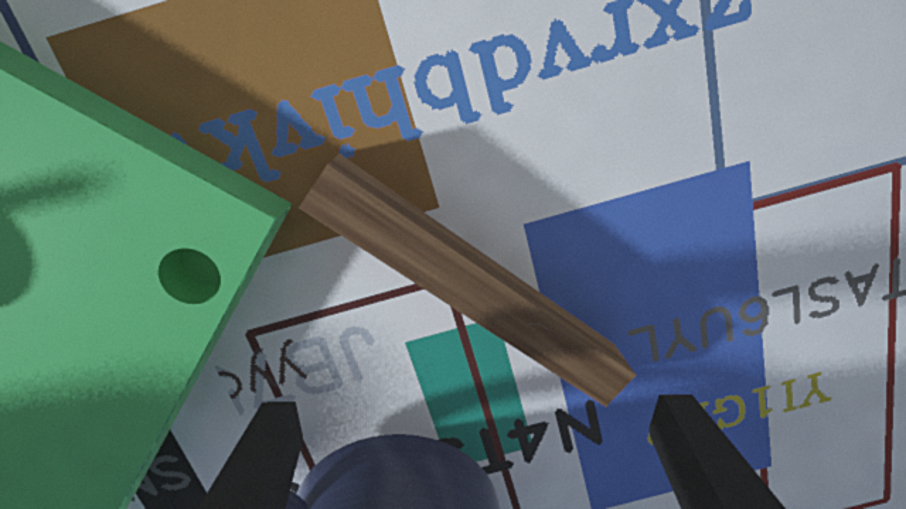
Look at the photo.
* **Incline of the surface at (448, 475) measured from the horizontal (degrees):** 88°
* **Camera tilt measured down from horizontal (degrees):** 70°
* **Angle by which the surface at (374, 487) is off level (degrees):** 88°
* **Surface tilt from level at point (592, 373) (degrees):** 0°
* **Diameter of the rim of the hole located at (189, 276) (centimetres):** 1.8 cm
